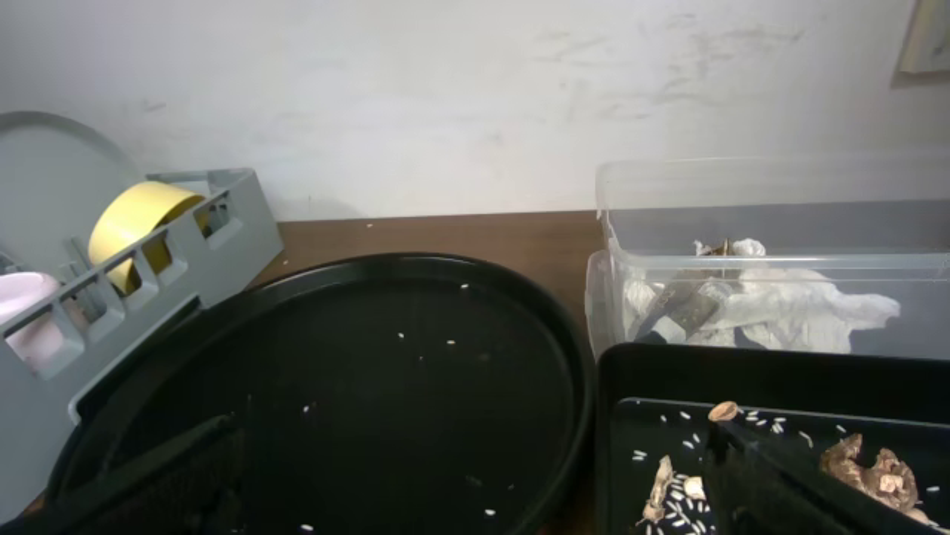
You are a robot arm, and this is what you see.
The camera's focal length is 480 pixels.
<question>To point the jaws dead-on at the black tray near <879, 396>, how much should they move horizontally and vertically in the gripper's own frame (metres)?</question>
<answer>right 0.242; down 0.116</answer>
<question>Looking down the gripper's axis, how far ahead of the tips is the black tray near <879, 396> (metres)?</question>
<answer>0.156</answer>
